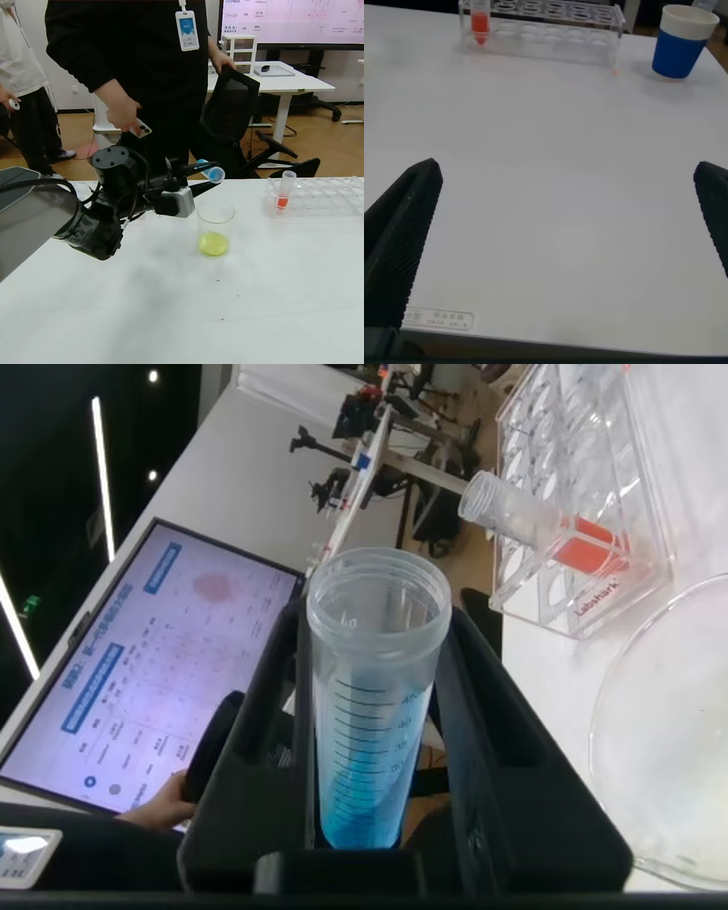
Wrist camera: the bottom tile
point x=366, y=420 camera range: 2.8 m.
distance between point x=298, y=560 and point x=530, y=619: 3.4 m.
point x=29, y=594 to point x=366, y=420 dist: 3.2 m.
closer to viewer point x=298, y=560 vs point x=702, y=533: Point x=702, y=533.
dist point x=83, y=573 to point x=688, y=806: 5.2 m.
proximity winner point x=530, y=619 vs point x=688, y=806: Point x=688, y=806.
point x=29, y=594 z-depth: 4.0 m.
